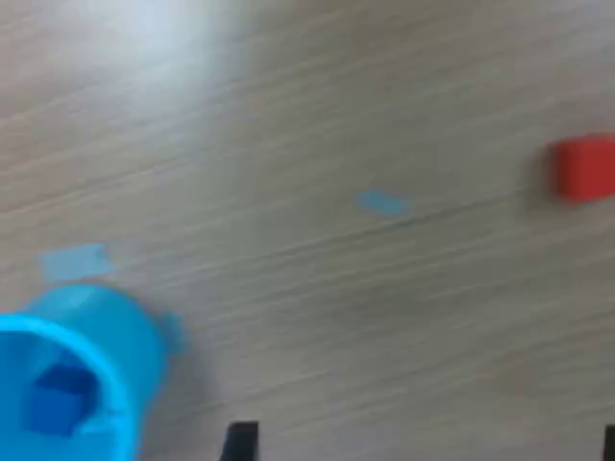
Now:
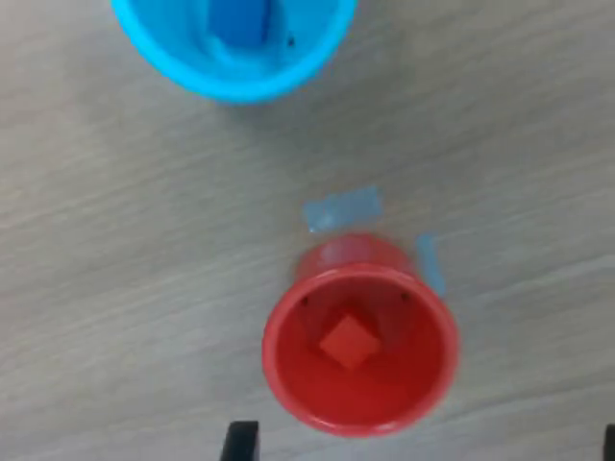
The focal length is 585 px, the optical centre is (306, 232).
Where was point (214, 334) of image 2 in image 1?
out of view
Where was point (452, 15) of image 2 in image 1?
[275, 391]
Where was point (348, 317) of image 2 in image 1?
out of view
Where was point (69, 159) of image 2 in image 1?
out of view
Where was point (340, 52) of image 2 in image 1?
[172, 415]
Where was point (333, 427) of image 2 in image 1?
out of view
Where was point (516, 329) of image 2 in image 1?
out of view
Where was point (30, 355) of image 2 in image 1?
out of view
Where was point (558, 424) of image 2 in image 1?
out of view
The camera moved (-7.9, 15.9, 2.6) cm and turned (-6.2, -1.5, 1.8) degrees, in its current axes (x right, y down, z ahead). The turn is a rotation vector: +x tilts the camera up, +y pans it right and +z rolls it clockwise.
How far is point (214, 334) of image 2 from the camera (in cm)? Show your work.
Same point in image 1: out of view, so can't triangulate
Depth ≈ 36.9 cm
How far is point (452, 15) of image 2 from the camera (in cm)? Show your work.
Same point in image 1: (275, 391)
Lens distortion: small
With the camera's turn undone = (275, 391) rotated by (6.2, 1.5, -1.8) degrees = (295, 325)
Disparity in y = 325 - 15 = 310 px
Pixels from centre = 325 - 232 = 93 px
Depth = (focal length × move down - pixels from centre × move ahead) / disparity = (585 × 15.9 - 93 × 2.6) / 310 = (9301.5 - 241.8) / 310 = 9059.7 / 310 = 29.2 cm
